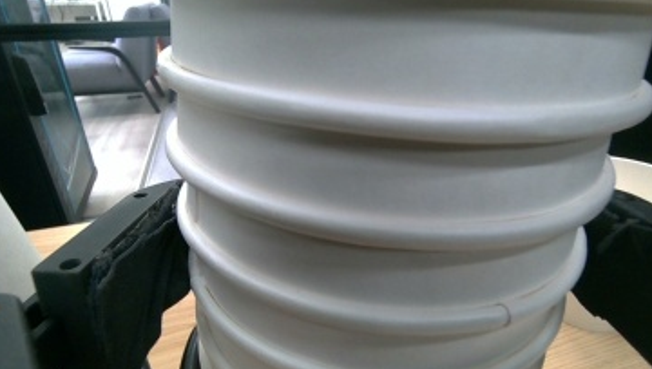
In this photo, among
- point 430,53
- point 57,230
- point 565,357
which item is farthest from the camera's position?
point 57,230

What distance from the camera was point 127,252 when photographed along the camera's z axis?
7.0cm

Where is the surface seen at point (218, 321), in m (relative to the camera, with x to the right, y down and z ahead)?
(-0.017, 0.022, 0.063)

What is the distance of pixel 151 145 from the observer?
244.2 centimetres

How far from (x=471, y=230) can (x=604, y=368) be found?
0.29m

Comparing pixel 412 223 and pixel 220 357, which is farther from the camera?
pixel 220 357

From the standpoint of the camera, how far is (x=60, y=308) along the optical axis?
0.06 meters

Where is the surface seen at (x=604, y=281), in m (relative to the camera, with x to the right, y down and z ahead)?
(0.057, 0.020, 0.079)

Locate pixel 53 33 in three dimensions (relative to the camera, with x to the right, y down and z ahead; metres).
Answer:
(-0.654, -0.363, 0.955)

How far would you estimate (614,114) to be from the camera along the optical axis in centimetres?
4.5

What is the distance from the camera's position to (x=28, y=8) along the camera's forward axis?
4.470 ft

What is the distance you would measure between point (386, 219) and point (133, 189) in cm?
210.9

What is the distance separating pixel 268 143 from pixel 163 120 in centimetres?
313.3

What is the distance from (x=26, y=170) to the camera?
1226mm

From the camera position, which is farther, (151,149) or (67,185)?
(151,149)

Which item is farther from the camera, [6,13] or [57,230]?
[6,13]

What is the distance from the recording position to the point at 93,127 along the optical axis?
276.7 centimetres

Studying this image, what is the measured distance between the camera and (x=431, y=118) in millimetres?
40

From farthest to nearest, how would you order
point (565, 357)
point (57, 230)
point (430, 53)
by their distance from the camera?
1. point (57, 230)
2. point (565, 357)
3. point (430, 53)

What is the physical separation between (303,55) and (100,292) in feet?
0.17

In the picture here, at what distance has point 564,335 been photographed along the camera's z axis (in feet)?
0.91

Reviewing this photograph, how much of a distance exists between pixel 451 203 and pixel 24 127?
1.48 metres
